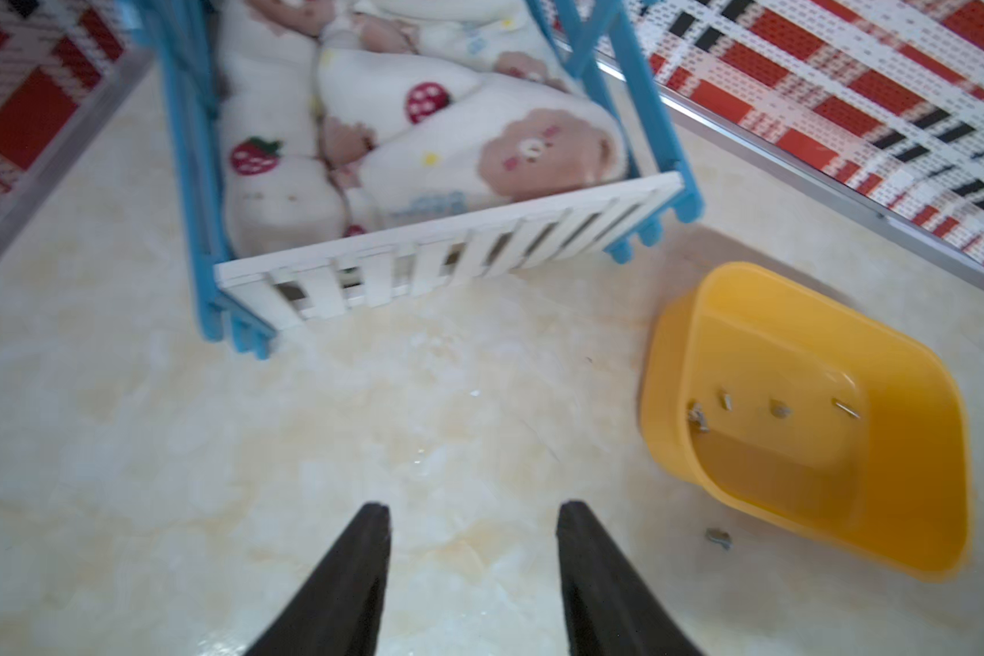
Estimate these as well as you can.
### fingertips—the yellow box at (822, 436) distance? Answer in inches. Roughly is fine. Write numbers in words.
sixteen inches

